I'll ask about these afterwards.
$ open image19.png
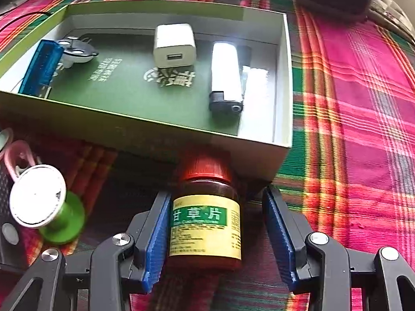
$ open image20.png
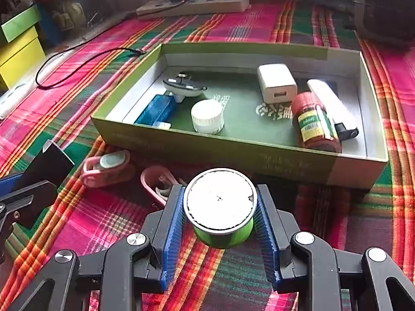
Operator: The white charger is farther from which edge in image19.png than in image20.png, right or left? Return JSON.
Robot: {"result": "right"}
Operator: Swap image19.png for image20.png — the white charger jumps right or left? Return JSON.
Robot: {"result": "right"}
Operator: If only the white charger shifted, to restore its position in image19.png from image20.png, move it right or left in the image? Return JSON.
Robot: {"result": "left"}
